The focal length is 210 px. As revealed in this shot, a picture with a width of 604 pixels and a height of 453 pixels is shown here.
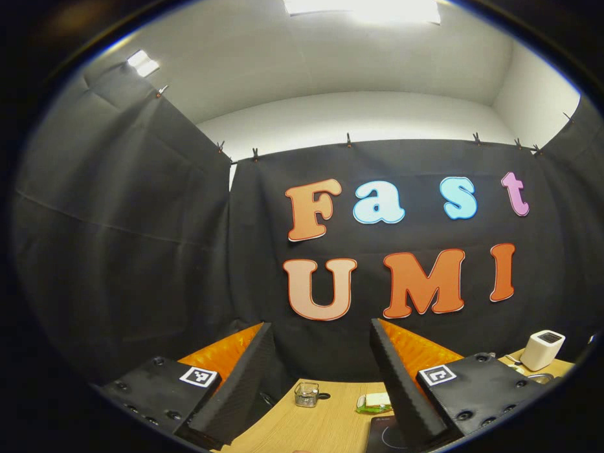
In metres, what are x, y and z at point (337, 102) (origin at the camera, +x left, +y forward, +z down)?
(-0.387, 2.011, -1.667)

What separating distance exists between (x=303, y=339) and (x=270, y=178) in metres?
0.93

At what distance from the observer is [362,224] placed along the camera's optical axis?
83.8 cm

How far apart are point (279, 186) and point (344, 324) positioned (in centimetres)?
80.7

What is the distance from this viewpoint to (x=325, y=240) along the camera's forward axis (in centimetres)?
87.4

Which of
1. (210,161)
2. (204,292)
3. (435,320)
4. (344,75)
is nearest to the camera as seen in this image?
(435,320)

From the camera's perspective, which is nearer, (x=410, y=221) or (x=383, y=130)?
(x=410, y=221)

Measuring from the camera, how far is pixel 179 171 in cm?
74.7

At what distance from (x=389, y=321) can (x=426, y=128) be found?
211.2 centimetres

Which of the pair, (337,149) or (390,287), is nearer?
(390,287)

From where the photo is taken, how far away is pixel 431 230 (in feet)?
2.35

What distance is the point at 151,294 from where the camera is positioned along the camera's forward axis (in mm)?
517

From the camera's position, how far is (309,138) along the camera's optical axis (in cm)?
198.2

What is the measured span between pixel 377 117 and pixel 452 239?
1822 millimetres

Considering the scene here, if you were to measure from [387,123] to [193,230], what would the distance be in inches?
81.49

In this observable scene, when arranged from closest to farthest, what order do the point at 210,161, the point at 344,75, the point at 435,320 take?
the point at 435,320, the point at 210,161, the point at 344,75

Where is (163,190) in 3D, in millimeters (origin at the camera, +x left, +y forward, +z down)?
(532, 653, -157)

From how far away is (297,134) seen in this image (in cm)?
203.5

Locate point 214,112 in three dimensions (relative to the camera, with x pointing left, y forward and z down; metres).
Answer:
(1.305, 2.400, -1.874)

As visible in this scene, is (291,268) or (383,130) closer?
(291,268)

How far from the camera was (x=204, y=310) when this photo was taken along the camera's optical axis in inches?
28.97

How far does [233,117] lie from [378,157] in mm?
2370

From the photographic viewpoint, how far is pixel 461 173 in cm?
74.2
